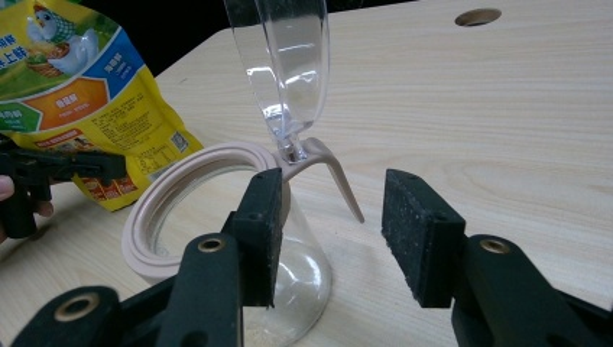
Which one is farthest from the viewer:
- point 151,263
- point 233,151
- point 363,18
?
point 363,18

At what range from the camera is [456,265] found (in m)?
0.07

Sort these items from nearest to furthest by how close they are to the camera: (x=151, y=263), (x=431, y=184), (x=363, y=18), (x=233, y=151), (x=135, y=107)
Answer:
(x=151, y=263) → (x=233, y=151) → (x=431, y=184) → (x=135, y=107) → (x=363, y=18)

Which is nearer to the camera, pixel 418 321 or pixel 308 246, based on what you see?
pixel 418 321

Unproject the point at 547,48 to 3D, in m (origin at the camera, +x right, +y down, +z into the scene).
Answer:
(0.229, -0.119, 0.294)

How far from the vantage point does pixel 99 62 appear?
24.8 cm

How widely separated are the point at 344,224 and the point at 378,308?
0.209 ft

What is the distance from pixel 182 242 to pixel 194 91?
1.008 ft

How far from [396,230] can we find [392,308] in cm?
10.1

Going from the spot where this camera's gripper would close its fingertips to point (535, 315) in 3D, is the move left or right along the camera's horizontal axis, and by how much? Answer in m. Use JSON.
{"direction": "right", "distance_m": 0.029}

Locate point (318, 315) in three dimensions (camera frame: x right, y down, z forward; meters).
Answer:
(0.008, 0.083, 0.183)

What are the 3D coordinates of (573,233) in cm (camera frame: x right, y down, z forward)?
(14.8, 3.3, 17.1)

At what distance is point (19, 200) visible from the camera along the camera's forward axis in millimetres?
294

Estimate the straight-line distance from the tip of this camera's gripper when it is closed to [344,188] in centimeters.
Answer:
5.7

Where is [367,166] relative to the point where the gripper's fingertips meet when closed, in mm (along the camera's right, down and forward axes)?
(42, -14, 145)

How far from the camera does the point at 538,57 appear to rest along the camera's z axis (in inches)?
11.37

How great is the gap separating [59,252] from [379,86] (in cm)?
36.8

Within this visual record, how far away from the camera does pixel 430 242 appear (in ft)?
0.24

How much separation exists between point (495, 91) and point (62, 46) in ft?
1.16

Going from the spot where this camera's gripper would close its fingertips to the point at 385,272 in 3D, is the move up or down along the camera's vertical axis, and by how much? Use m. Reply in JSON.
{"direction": "down", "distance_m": 0.051}

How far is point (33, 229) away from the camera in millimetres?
315

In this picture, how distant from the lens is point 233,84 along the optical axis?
1.530 ft

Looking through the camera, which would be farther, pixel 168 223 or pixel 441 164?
pixel 168 223

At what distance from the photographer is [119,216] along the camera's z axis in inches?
12.59

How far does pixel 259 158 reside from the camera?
0.472ft

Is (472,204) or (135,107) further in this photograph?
(135,107)
